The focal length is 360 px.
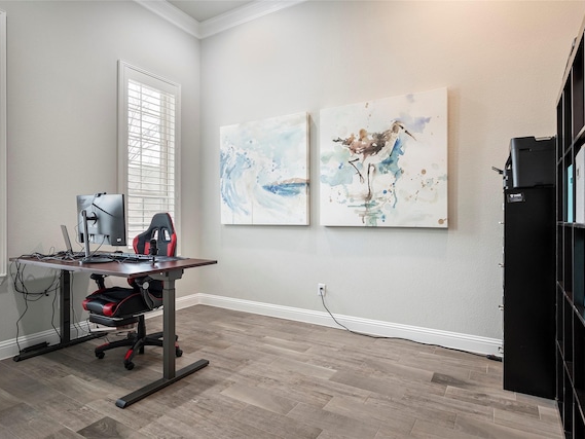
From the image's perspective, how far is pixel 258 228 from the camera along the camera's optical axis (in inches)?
165

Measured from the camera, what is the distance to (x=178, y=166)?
4362 millimetres

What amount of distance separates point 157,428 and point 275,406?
67 cm

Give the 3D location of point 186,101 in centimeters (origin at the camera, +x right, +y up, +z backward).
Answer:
(-133, 149, -449)

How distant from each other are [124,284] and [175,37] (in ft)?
9.74

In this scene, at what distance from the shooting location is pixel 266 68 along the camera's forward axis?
4.11 meters

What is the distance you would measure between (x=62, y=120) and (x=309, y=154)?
7.80ft

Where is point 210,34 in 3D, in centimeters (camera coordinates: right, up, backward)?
(-105, 235, -453)

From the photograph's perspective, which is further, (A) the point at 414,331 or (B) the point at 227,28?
(B) the point at 227,28

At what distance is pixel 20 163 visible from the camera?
292cm

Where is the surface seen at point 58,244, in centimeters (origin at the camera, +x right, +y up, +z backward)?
(-214, -22, -321)

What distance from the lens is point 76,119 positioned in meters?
3.34

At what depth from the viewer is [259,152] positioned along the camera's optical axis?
13.5 ft

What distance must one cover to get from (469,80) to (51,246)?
3.90m

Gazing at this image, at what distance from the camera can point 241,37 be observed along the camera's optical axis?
430 centimetres

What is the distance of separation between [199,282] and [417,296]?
270cm

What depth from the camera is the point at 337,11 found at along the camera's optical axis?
144 inches

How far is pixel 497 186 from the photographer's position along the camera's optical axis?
2975 millimetres

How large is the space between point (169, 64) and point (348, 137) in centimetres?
238

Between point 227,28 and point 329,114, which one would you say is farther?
point 227,28
